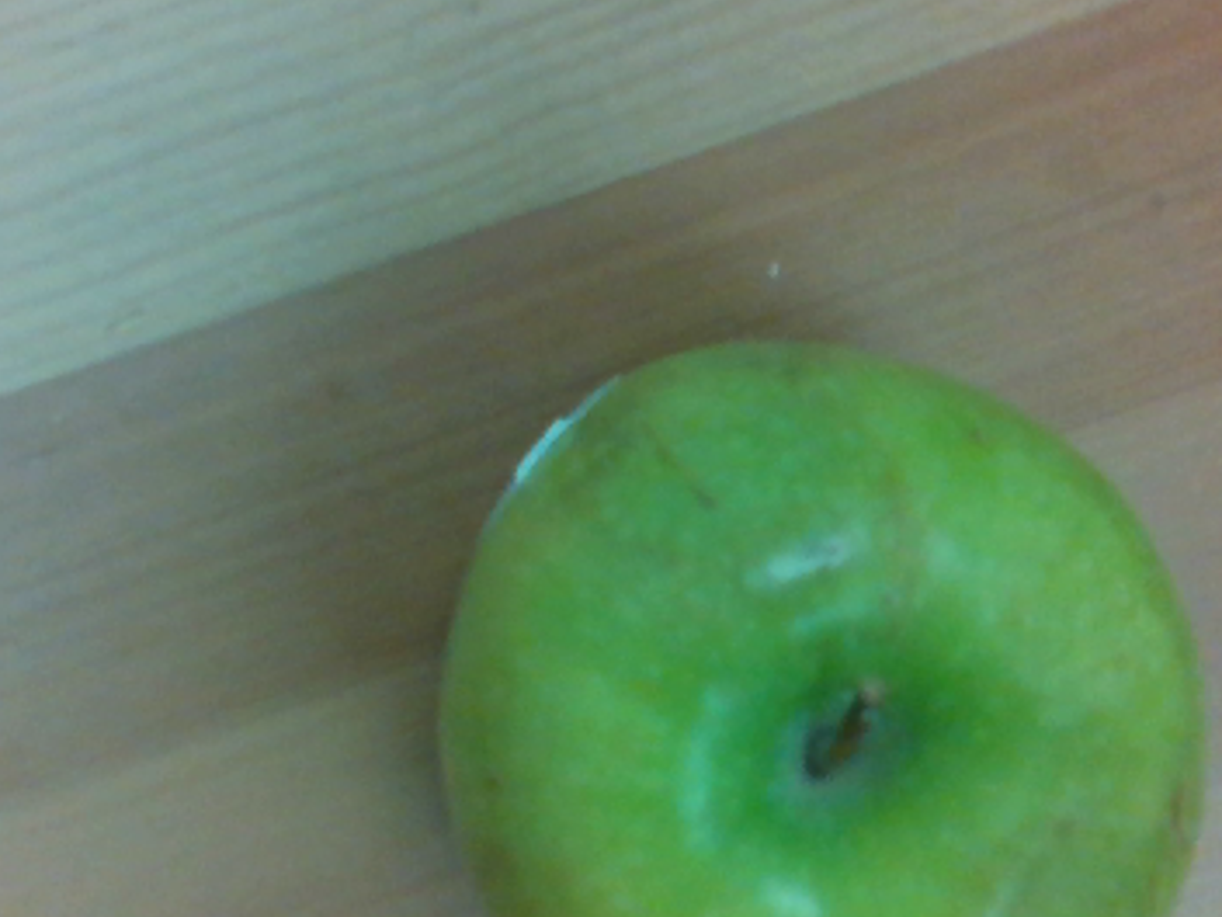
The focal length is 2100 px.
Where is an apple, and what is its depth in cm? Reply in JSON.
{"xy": [821, 689], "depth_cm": 16.4}
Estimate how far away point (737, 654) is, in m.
0.162
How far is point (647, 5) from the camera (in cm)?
20.3
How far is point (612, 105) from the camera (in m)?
0.203
